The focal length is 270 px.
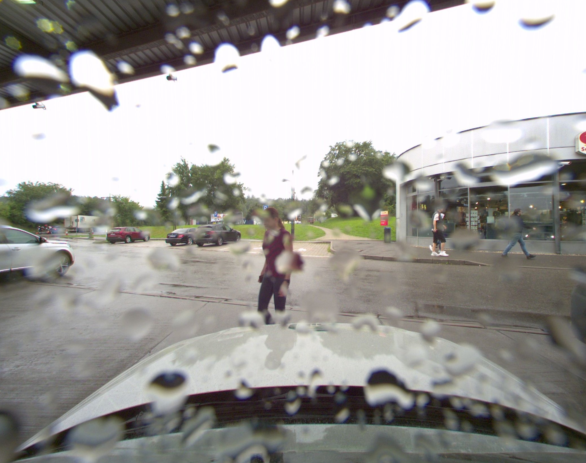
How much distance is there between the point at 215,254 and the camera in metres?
14.8

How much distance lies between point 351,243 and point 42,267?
45.3 feet

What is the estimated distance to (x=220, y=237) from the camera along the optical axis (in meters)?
20.8

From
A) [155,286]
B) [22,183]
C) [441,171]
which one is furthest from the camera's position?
[22,183]

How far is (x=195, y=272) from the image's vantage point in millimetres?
8834

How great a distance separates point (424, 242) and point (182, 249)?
49.2 ft

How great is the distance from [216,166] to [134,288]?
49.7 metres

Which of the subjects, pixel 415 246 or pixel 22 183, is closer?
pixel 415 246

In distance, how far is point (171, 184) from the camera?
51.2 m

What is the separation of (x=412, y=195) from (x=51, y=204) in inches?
2837

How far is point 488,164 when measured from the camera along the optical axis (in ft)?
36.8

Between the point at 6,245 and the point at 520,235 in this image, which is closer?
the point at 6,245

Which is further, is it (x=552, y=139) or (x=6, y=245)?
(x=552, y=139)

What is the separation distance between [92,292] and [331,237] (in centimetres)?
1827

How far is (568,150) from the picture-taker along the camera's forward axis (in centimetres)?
984

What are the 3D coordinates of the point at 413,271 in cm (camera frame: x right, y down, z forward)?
(364, 118, 807)

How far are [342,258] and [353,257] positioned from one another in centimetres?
46

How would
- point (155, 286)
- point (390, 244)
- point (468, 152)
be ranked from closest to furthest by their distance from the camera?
point (155, 286) → point (468, 152) → point (390, 244)

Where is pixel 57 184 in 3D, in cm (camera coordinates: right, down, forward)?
(-5136, -1019, 6229)

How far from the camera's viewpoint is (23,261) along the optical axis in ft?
25.2

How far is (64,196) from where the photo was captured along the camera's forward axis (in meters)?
62.4

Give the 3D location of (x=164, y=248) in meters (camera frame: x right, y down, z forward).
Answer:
(-8.99, 1.17, 19.80)

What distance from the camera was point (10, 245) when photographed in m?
7.36
